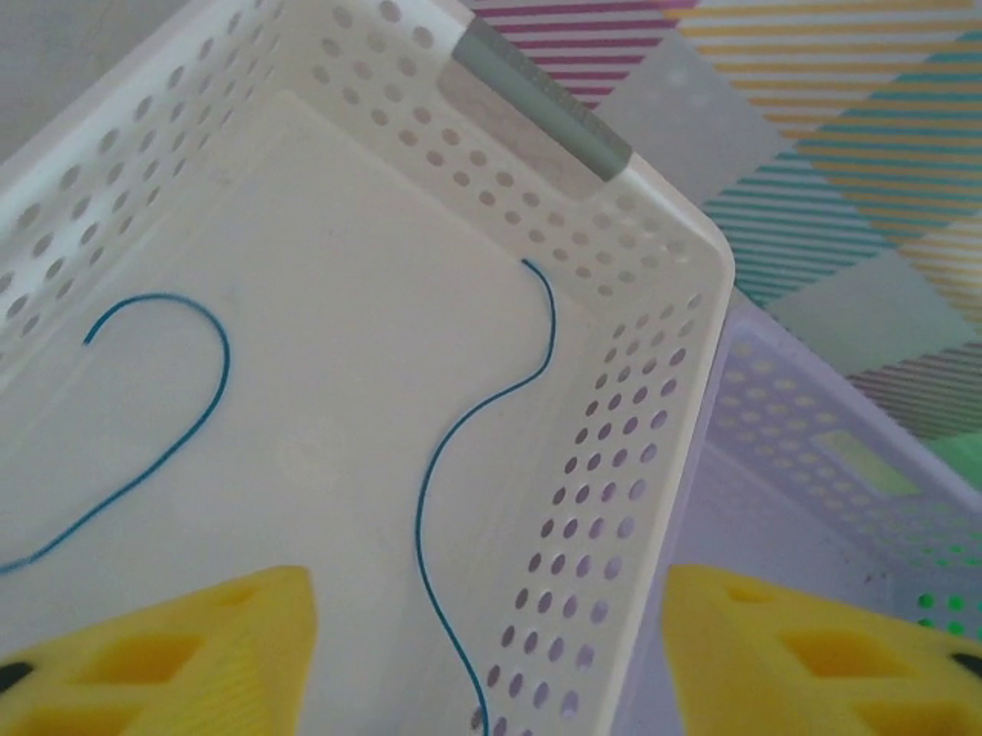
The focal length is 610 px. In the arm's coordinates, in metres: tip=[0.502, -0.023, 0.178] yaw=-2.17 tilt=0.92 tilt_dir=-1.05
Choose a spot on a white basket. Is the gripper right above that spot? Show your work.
White basket: pixel (652, 385)
Spot straight below the gripper: (281, 590)
Offset right in the image ~ 0.126 m
Offset up in the image ~ 0.078 m
Image right, in the arm's axes = (cos(yaw), sin(yaw)) = (cos(-2.17), sin(-2.17)) = (-0.564, -0.826)
Image up, in the arm's axes = (-sin(yaw), cos(yaw)) = (0.826, -0.564)
Move = offset right * image right + offset up * image up = 0.126 * (-0.564, -0.826) + 0.078 * (0.826, -0.564) = (-0.007, -0.148) m
New position = tip + move = (0.502, -0.023) + (-0.007, -0.148) = (0.495, -0.171) m
Length of the move = sqrt((-0.007)**2 + (-0.148)**2) = 0.148 m
Lined up (within 0.02 m)? 0.148 >= 0.02, so no
